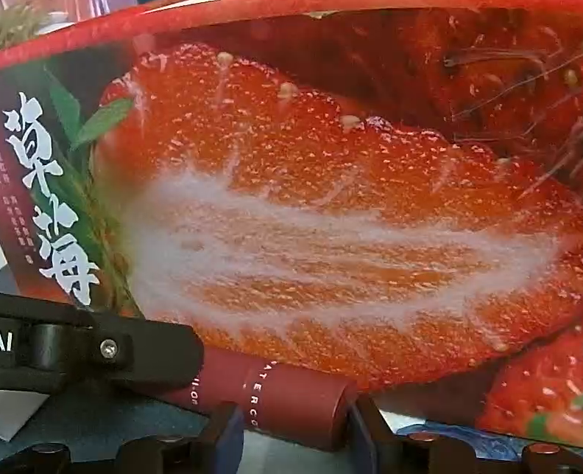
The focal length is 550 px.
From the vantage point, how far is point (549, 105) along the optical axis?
0.10 metres

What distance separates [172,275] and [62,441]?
75mm

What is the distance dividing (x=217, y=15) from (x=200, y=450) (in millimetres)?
98

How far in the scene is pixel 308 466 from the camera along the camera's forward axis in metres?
0.16

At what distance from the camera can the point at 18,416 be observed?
18.4 centimetres

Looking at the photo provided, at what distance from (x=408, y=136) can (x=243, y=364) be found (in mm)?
89

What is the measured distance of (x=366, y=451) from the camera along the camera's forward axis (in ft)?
0.35

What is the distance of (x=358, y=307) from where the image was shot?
152 millimetres

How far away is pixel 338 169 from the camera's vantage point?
133mm

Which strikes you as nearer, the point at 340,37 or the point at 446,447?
the point at 446,447

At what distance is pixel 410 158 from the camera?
0.403ft

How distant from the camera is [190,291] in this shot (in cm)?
18.0

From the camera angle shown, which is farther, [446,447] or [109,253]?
[109,253]

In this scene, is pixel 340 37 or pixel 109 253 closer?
pixel 340 37

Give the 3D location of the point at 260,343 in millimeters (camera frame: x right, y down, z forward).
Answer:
(-10, 35, 178)

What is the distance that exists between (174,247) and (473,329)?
0.309 ft

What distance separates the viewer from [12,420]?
182 millimetres

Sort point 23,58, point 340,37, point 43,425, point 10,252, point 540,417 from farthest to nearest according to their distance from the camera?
point 10,252 > point 43,425 > point 23,58 > point 540,417 > point 340,37

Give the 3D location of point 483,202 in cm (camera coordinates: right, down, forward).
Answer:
(4.3, -0.8, 12.0)

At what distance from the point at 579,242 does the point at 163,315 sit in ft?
0.46

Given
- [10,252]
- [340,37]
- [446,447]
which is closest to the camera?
[446,447]

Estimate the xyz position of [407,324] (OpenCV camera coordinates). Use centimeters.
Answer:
(3.2, 2.4, 14.7)

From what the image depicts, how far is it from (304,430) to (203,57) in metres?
0.11
